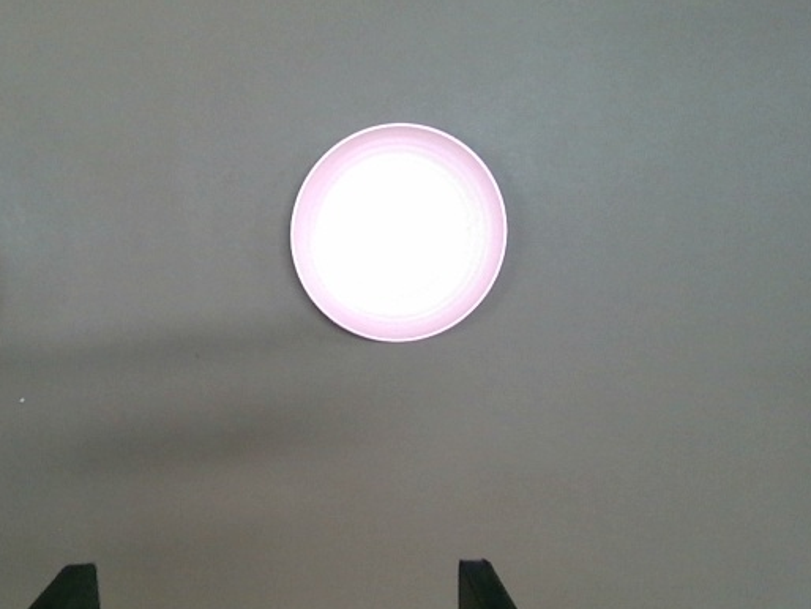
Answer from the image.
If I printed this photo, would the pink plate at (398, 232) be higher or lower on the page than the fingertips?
higher
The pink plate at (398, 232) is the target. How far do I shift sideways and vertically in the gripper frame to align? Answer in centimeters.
right 8.9 centimeters, up 12.1 centimeters
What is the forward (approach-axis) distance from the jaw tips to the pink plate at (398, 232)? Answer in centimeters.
around 42.2 centimeters
